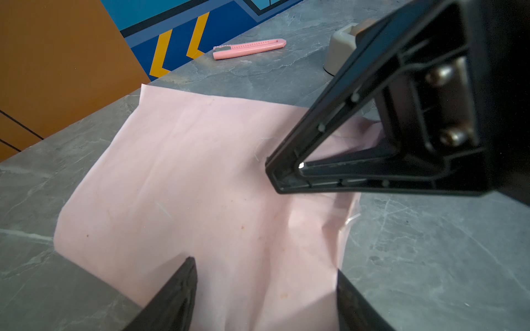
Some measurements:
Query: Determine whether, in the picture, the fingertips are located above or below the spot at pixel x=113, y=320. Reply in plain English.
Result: The fingertips appear above the spot at pixel x=113, y=320 in the picture.
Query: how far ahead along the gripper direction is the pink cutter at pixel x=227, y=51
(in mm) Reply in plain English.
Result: Only counting the approach direction, the pink cutter at pixel x=227, y=51 is forward of the fingertip plane by 345 mm.
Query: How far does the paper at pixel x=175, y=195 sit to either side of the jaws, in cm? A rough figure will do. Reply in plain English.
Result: With respect to the gripper tips, the lateral displacement of the paper at pixel x=175, y=195 is 5 cm left.
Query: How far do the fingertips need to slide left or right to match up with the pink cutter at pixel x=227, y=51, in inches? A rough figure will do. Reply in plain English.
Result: Taken left-right from the claw, the pink cutter at pixel x=227, y=51 is located 2 in left.
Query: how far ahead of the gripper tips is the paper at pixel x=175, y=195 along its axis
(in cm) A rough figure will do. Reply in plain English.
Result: Looking down the gripper's axis, the fingertips are behind the paper at pixel x=175, y=195 by 4 cm.
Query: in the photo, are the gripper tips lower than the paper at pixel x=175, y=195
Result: Yes.
